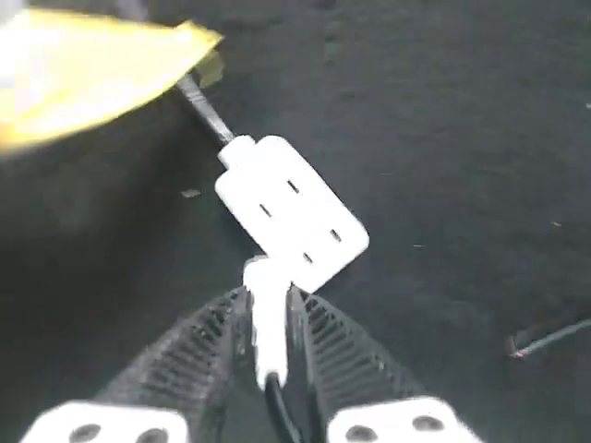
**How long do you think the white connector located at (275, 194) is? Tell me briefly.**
Best guess, 5.7 cm.

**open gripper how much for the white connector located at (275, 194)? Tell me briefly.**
3.1 cm wide.

